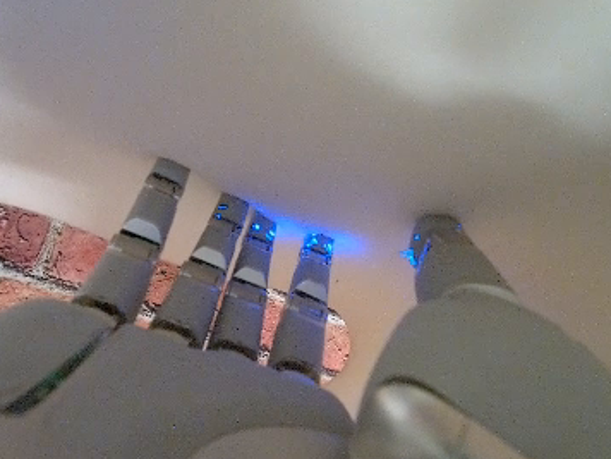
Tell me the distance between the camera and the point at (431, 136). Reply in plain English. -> The range from the camera to the point at (431, 136) is 9.2cm.
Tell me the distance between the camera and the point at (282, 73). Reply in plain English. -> The range from the camera to the point at (282, 73) is 8.6cm.
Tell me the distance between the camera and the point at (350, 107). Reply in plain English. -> The range from the camera to the point at (350, 107) is 8.9cm.
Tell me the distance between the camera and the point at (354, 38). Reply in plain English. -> The range from the camera to the point at (354, 38) is 7.6cm.
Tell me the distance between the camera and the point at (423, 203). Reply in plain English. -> The range from the camera to the point at (423, 203) is 11.3cm.
